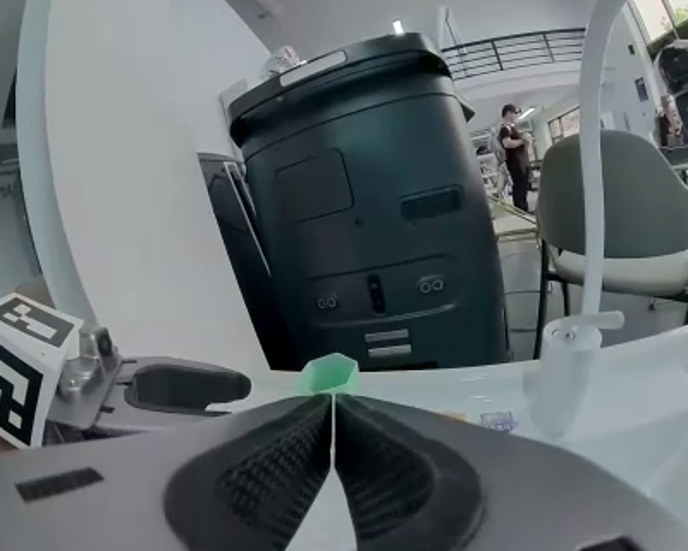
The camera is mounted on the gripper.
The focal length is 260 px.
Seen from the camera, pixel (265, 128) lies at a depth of 50 cm.
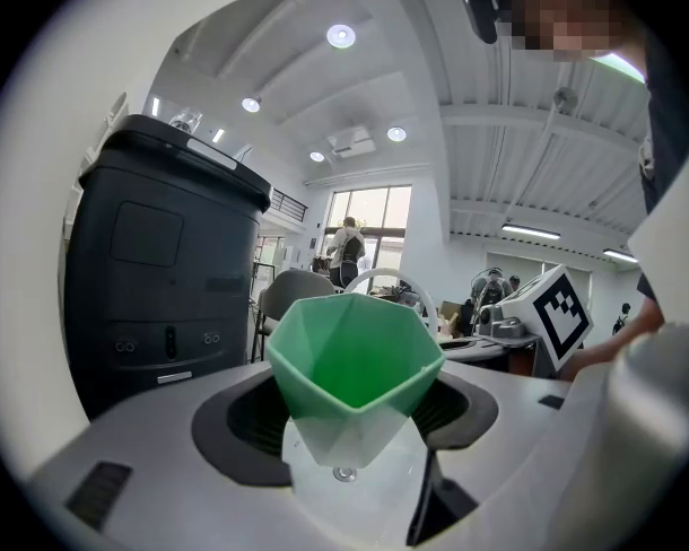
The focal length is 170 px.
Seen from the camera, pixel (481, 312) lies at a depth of 16 cm.
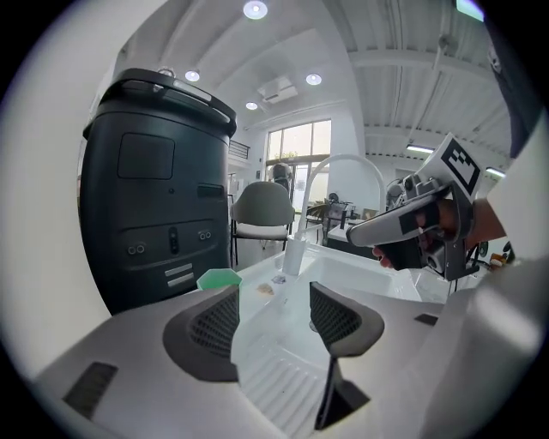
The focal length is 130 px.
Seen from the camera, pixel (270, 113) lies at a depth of 485 cm.
